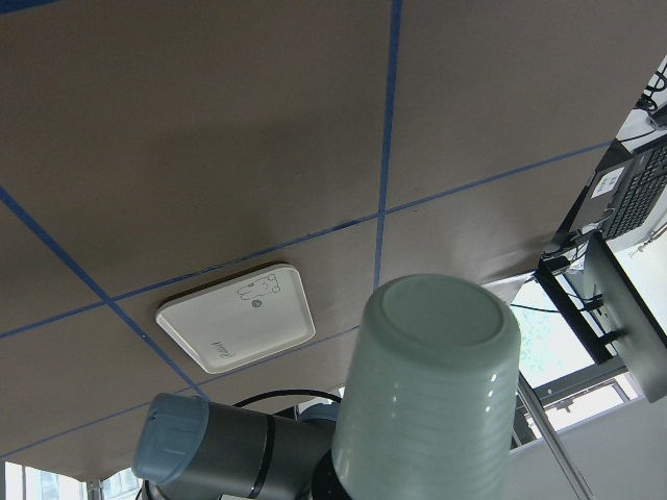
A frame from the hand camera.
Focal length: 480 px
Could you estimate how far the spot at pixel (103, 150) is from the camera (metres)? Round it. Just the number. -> 0.45
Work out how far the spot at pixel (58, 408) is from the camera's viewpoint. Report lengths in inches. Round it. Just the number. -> 34
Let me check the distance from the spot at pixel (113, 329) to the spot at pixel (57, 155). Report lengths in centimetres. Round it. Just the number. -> 35
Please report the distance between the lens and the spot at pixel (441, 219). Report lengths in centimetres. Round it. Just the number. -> 78
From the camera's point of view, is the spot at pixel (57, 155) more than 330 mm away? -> yes
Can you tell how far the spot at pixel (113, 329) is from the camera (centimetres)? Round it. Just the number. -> 71
